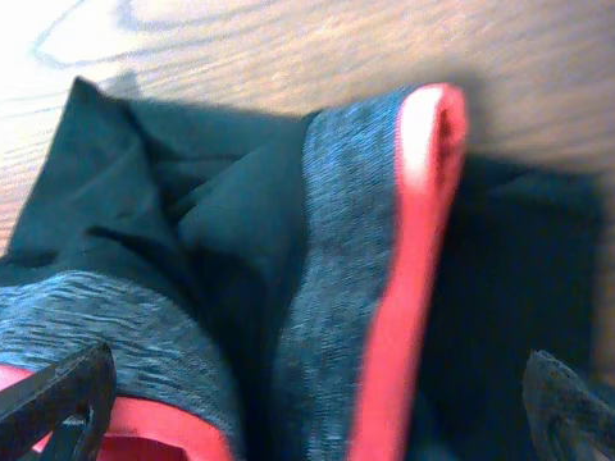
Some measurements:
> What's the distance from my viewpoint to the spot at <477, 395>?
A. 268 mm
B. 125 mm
B
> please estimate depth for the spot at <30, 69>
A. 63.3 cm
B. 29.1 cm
B
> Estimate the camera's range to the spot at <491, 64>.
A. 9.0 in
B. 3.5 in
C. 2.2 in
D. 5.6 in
D
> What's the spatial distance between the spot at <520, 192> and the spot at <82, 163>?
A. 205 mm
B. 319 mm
A
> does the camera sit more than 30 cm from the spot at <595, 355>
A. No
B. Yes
A
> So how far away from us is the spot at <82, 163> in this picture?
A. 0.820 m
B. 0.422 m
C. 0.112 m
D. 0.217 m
D
